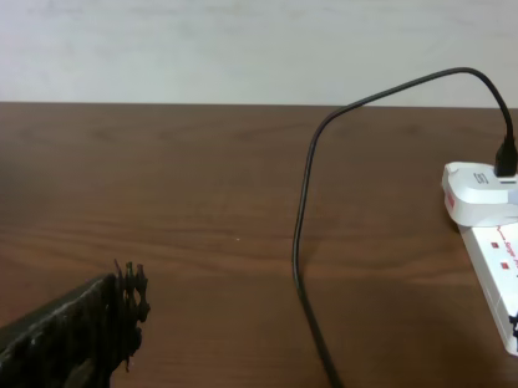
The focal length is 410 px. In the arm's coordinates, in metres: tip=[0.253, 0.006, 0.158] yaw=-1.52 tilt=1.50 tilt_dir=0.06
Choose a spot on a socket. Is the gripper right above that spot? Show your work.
Socket: at (504, 256)
Going straight down, the gripper lands: below the image
Gap right in the image ≈ 0.135 m
Gap up in the image ≈ 0.167 m
Image right, in the arm's axes = (cos(yaw), sin(yaw)) = (cos(-1.52), sin(-1.52)) = (0.051, -0.999)
Image up, in the arm's axes = (-sin(yaw), cos(yaw)) = (0.999, 0.051)
Move = gap right × image right + gap up × image up = 0.135 × (0.051, -0.999) + 0.167 × (0.999, 0.051) = (0.174, -0.126) m
Target = tip + move = (0.253, 0.006) + (0.174, -0.126) = (0.427, -0.120) m
Length of the move = √(0.174² + (-0.126)²) = 0.215 m
Lined up (within 0.02 m)? 0.215 ≥ 0.02, so no
